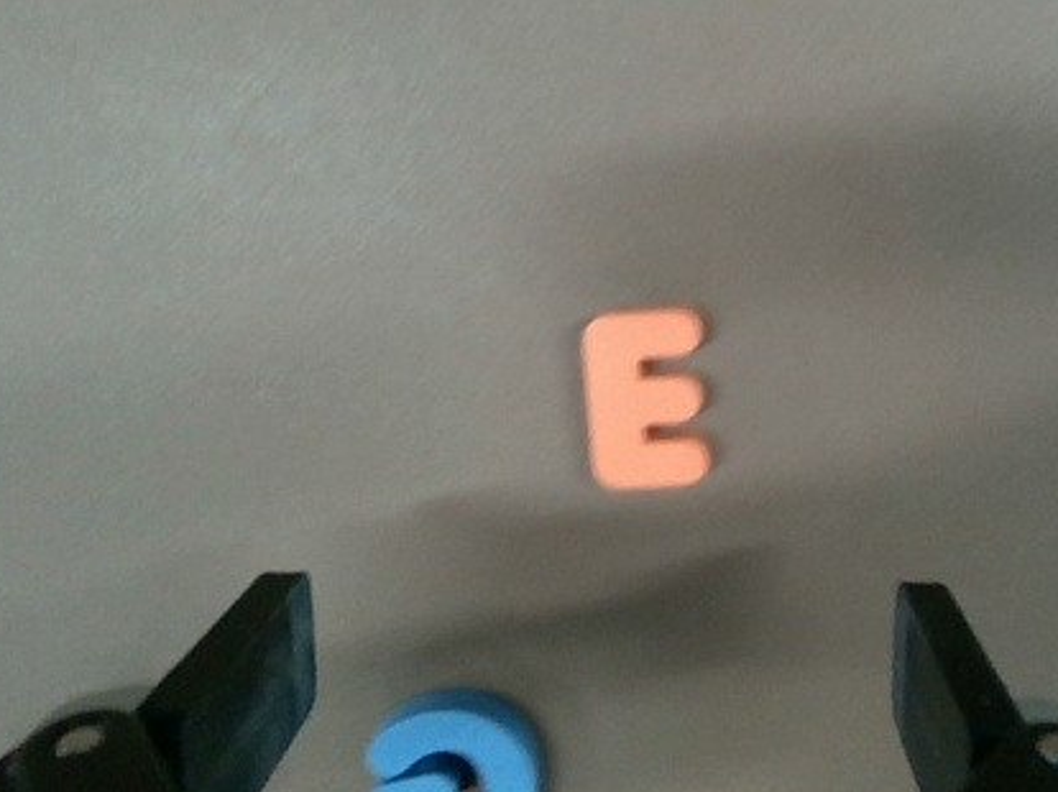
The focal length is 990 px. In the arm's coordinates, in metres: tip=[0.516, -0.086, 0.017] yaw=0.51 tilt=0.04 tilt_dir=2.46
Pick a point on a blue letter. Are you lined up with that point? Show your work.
Blue letter: at (456, 780)
Spot straight below the gripper: (615, 573)
Offset right in the image ≈ -0.031 m
Offset up in the image ≈ -0.039 m
Image right, in the arm's axes = (cos(yaw), sin(yaw)) = (cos(0.51), sin(0.51)) = (0.873, 0.488)
Image up, in the arm's axes = (-sin(yaw), cos(yaw)) = (-0.488, 0.873)
Move = offset right · image right + offset up · image up = -0.031 · (0.873, 0.488) + (-0.039) · (-0.488, 0.873) = (-0.008, -0.049) m
New position = tip + move = (0.516, -0.086) + (-0.008, -0.049) = (0.508, -0.135) m
Length of the move = √((-0.008)² + (-0.049)²) = 0.050 m
Lined up (within 0.02 m)? 0.050 ≥ 0.02, so no
